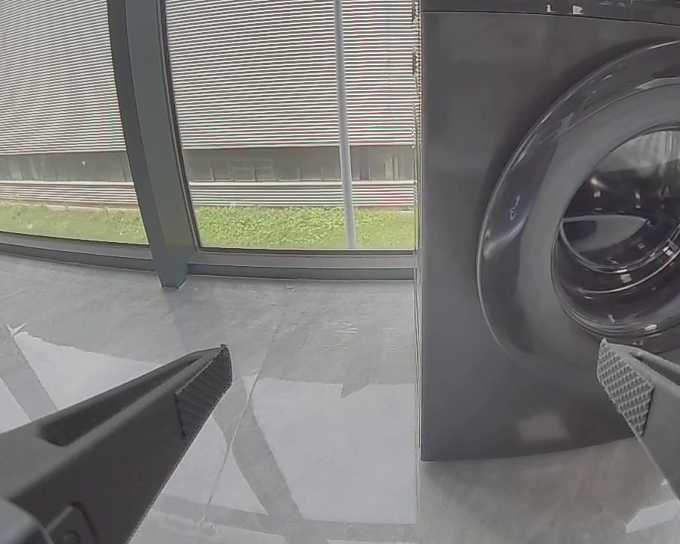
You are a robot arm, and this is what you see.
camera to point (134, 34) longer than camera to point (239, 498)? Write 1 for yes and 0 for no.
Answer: 1
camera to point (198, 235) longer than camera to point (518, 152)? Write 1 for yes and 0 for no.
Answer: 1
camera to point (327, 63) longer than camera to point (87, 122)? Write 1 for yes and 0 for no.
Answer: 0
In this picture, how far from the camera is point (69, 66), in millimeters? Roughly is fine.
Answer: 1035 mm
